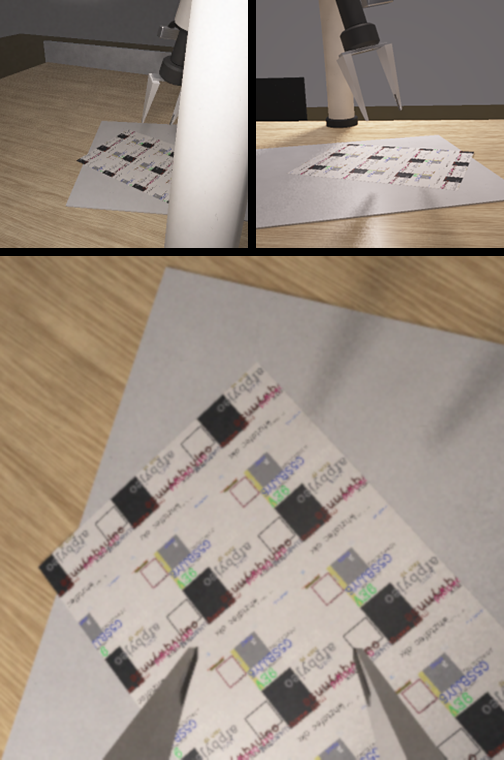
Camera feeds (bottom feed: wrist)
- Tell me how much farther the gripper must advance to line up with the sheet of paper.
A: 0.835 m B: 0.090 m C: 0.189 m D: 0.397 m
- B: 0.090 m
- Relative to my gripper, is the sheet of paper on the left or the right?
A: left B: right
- B: right
